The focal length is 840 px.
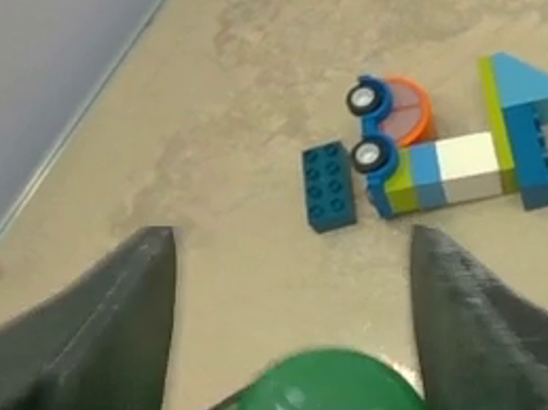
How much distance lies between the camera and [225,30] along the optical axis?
2.491ft

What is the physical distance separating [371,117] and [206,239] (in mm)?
169

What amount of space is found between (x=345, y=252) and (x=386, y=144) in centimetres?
8.8

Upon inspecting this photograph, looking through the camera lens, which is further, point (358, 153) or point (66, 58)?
point (66, 58)

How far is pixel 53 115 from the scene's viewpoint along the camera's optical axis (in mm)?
826

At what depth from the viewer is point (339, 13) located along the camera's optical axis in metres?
0.709

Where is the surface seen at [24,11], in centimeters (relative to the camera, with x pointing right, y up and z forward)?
(-23.1, 18.0, 76.5)

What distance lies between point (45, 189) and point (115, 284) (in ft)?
2.211

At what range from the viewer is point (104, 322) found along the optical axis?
0.104 m

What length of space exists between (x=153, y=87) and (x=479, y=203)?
0.337 m

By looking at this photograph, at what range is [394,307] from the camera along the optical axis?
1.840 feet

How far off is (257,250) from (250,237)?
0.50 inches

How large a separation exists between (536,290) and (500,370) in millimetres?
465

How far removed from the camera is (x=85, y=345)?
0.319 feet

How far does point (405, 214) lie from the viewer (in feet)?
1.934

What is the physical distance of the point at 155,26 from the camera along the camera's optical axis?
2.643 ft

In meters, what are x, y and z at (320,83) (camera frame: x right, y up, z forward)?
(0.038, 0.100, 0.680)

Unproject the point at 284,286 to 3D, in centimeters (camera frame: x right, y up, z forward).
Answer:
(0.8, -5.8, 60.6)

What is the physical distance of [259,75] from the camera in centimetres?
71.6

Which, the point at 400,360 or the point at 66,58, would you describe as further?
the point at 66,58
